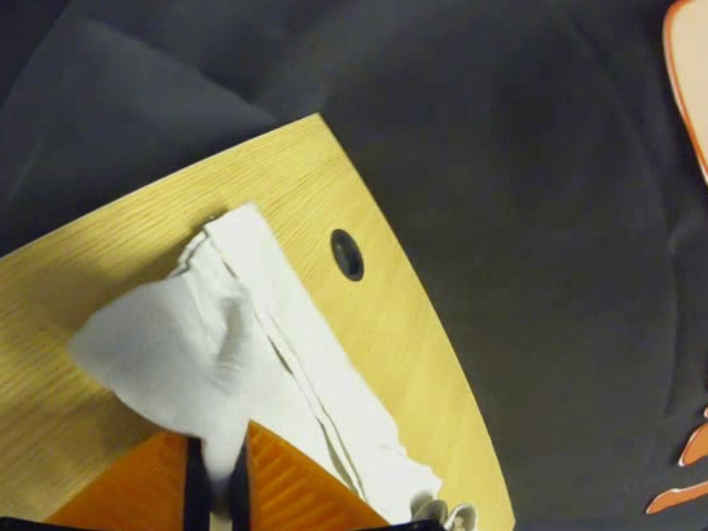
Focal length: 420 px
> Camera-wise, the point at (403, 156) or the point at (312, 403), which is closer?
the point at (312, 403)
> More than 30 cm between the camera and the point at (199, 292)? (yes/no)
no
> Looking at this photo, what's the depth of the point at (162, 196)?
~18.0 cm
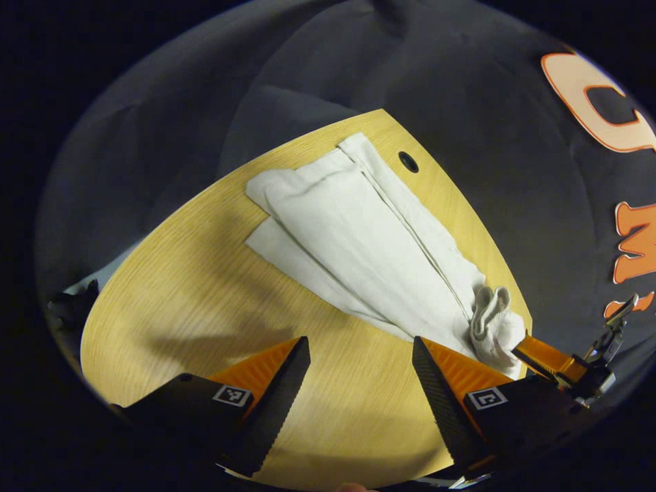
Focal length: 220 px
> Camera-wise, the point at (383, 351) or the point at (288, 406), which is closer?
the point at (288, 406)
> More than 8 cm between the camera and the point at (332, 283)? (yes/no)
yes
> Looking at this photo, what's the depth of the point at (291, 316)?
~13.2 cm
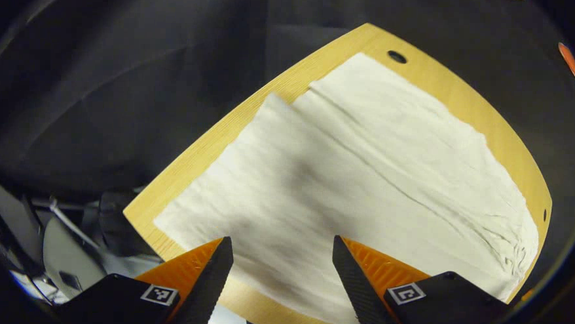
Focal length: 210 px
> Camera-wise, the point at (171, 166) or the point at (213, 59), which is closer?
the point at (171, 166)
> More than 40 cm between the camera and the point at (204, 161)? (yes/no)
no
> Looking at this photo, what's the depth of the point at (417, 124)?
~32.7 cm
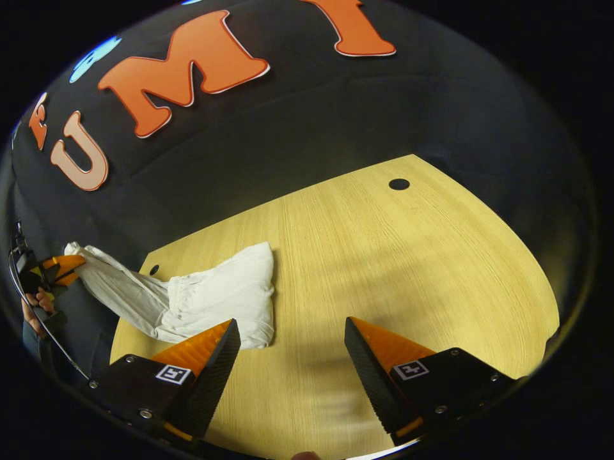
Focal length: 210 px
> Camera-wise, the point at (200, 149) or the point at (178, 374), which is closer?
the point at (178, 374)
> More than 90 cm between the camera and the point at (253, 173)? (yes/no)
no
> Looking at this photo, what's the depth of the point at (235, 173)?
~48.1 cm
